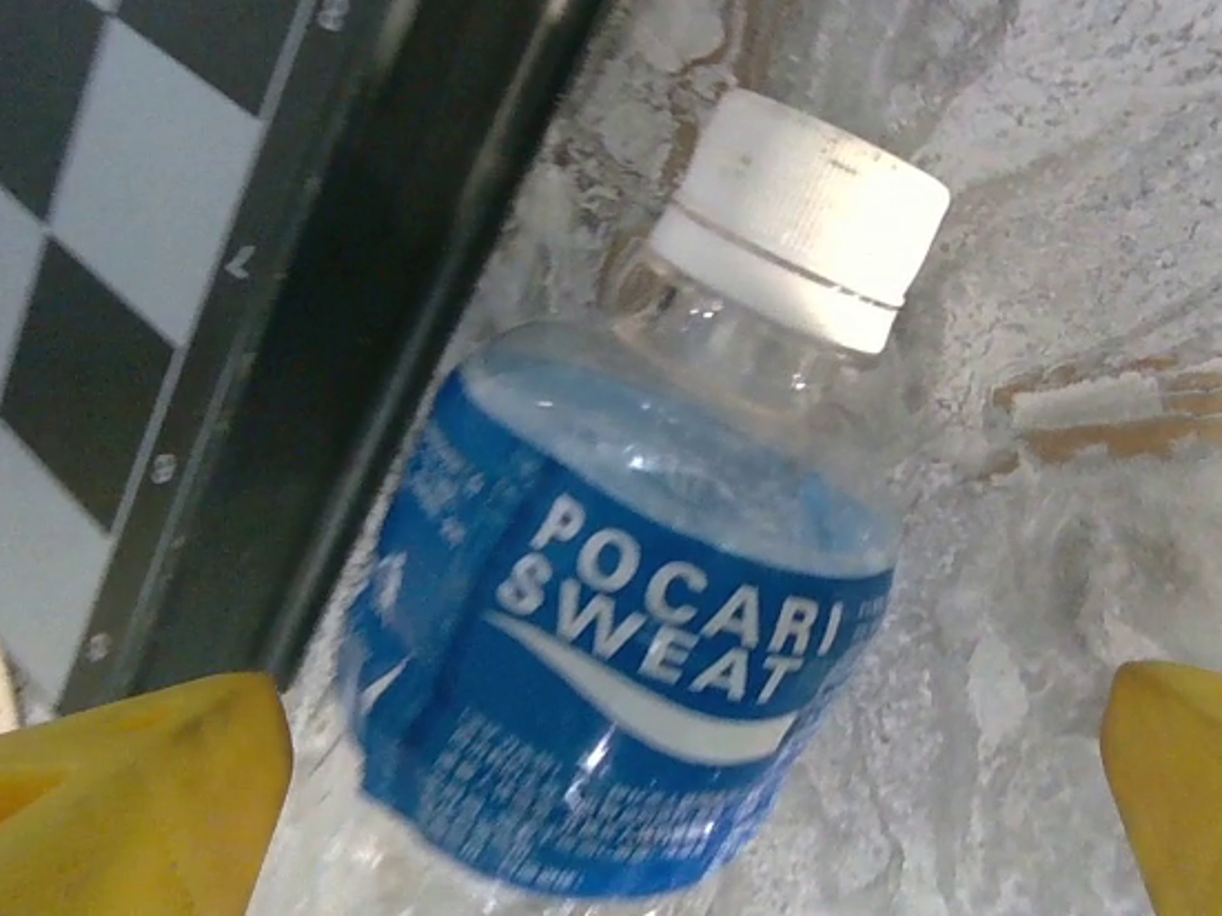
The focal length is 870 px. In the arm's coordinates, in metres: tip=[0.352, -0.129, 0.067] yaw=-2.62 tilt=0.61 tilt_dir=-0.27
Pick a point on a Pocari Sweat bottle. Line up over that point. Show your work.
Pocari Sweat bottle: pixel (644, 606)
Spot straight below the gripper: (698, 712)
Gap right in the image ≈ -0.001 m
Gap up in the image ≈ 0.014 m
Image right, in the arm's axes = (cos(yaw), sin(yaw)) = (cos(-2.62), sin(-2.62)) = (-0.867, -0.498)
Image up, in the arm's axes = (-sin(yaw), cos(yaw)) = (0.498, -0.867)
Move = gap right * image right + gap up * image up = -0.001 * (-0.867, -0.498) + 0.014 * (0.498, -0.867) = (0.008, -0.012) m
Target = tip + move = (0.352, -0.129) + (0.008, -0.012) = (0.360, -0.141) m
Distance to move = sqrt(0.008^2 + (-0.012)^2) = 0.014 m
Lined up to begin with (within 0.02 m)? 0.014 < 0.02, so yes
